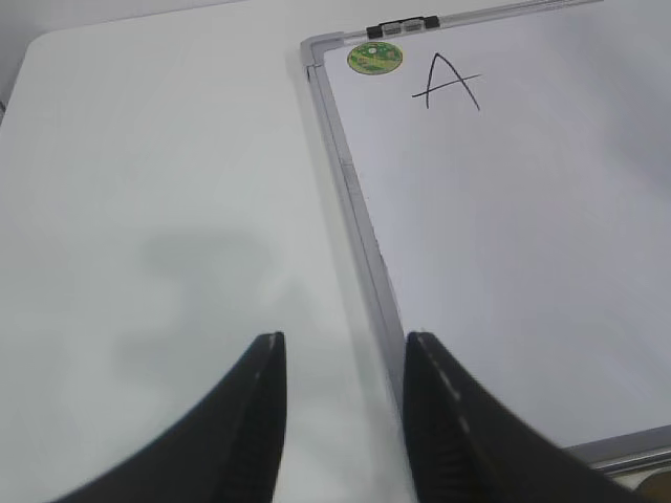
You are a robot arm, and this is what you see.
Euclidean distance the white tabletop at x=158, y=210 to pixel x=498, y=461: 30.3cm
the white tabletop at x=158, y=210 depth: 33.5cm
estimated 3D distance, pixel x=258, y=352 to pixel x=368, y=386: 16.9cm
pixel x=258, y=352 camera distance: 10.3cm
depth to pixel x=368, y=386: 26.0cm
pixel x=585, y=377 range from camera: 24.8cm
